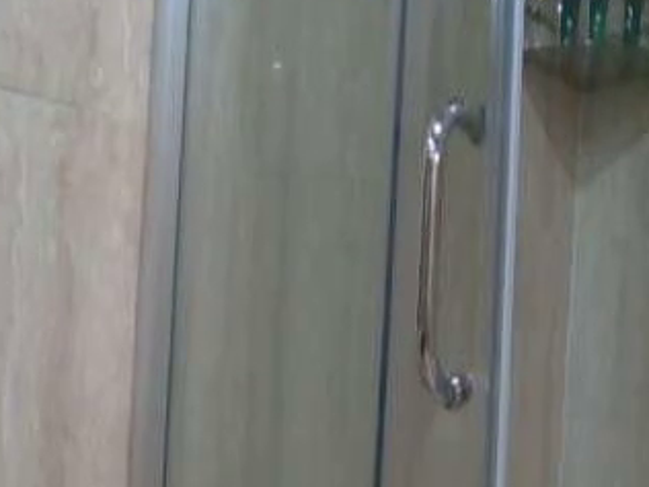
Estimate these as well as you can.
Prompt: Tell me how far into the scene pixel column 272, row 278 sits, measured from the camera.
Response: 615 mm.

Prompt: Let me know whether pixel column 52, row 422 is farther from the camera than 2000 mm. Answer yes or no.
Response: No.

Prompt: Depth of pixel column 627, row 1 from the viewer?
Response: 1187 mm.

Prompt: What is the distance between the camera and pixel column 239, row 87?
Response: 700 mm.

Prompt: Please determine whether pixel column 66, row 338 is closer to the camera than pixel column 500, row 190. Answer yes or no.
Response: No.

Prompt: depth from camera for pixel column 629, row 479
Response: 1137 mm.

